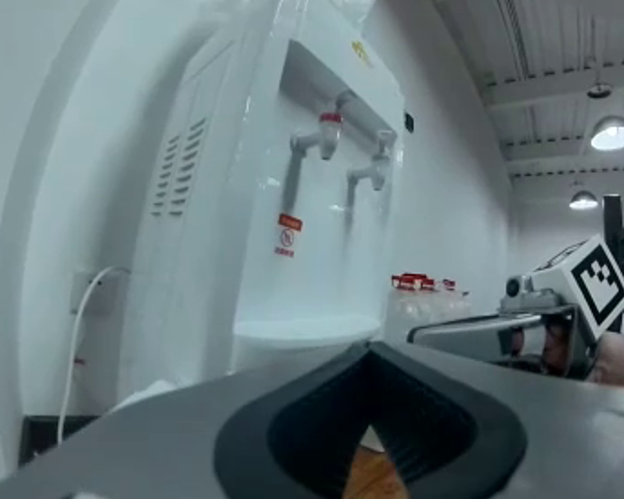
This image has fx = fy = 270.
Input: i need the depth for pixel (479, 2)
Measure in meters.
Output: 1.69
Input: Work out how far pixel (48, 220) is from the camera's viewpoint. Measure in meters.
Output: 0.38
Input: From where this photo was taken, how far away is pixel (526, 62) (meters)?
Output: 2.27
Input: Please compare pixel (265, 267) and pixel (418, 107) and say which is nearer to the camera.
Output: pixel (265, 267)
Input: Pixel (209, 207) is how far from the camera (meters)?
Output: 0.23
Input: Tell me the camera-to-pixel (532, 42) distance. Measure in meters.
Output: 1.96
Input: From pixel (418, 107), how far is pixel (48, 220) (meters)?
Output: 1.79
